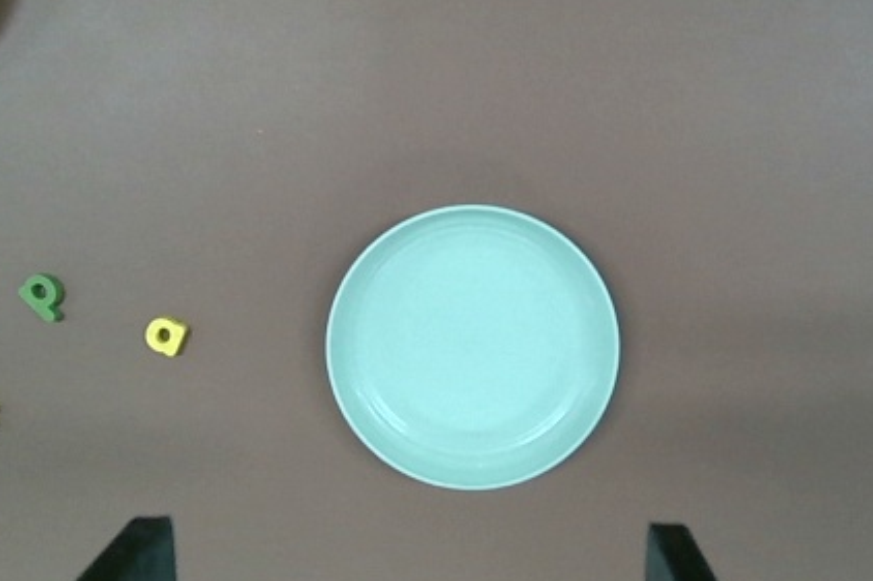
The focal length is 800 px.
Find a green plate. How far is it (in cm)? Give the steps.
Location: (472, 327)
Endpoints: (327, 347), (617, 347)
Apparent span = 617 - 327 = 290 px
Physical span ~ 19.7 cm
Depth = focal length * physical span / apparent span = 800 * 19.7 / 290 = 54.3 cm
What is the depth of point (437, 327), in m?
0.56
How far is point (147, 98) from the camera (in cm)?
55.0
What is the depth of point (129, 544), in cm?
13.6
